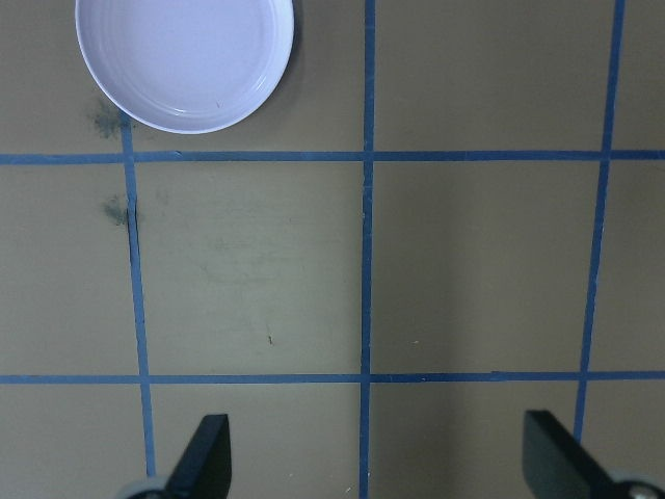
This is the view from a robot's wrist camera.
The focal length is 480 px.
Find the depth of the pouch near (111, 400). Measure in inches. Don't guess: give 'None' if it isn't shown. None
